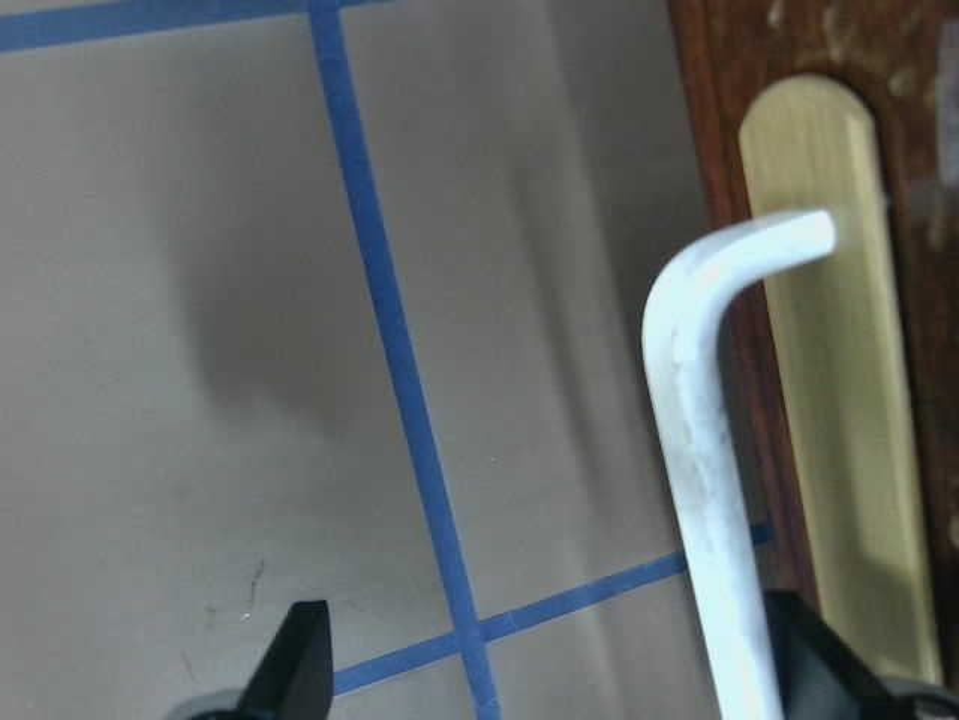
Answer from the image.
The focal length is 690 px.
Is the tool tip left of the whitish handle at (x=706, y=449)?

Yes

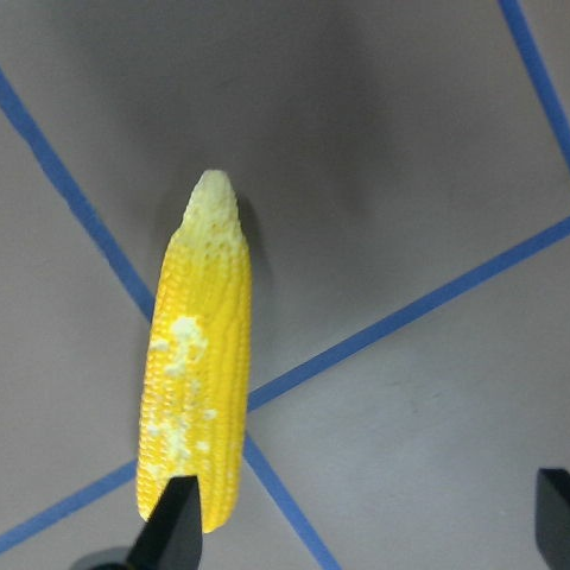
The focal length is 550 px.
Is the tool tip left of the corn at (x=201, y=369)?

No

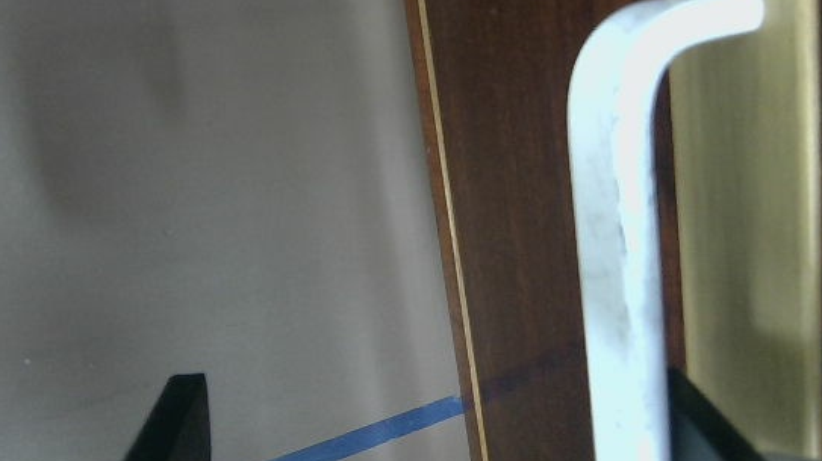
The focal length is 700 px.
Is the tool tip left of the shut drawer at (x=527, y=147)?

Yes

